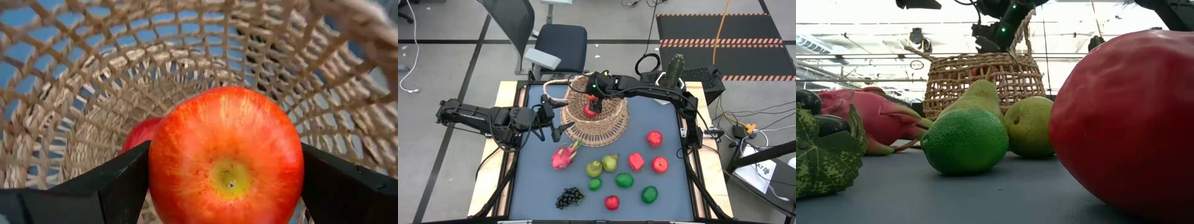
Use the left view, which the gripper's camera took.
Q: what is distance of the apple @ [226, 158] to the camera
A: It's about 7.7 cm away.
